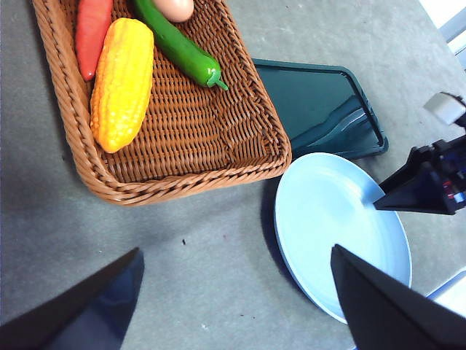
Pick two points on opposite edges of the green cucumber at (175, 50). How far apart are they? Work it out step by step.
Actual size ≈ 3.1 cm
Opposite edges: (168, 58), (187, 37)
Apparent size = √((187 - 168)² + (58 - 37)²) = 28 px
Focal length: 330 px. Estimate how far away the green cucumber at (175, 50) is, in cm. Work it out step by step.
Distance = focal length · actual size / apparent size = 330 · 3.1 / 28 = 36.5 cm
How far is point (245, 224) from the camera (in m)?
0.344
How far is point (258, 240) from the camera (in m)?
0.344
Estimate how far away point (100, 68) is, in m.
0.284
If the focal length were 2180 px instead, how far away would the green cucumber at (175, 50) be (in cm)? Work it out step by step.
Distance = focal length · actual size / apparent size = 2180 · 3.1 / 28 = 241.4 cm
